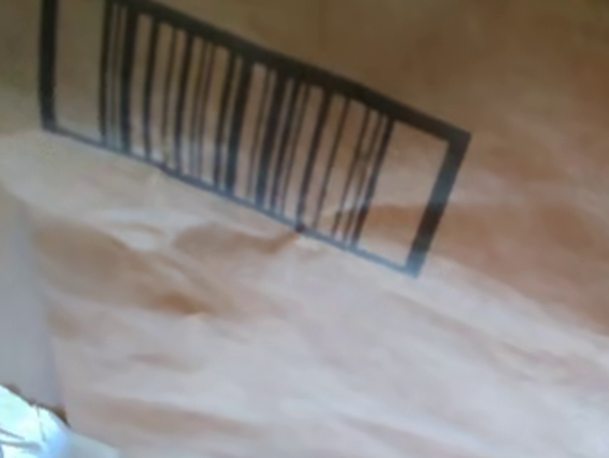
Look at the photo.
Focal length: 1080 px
Tell me how long the barcode is, end to end.
7.1 cm end to end.
At what distance from the camera does the barcode appear?
Its depth is about 17.8 cm.
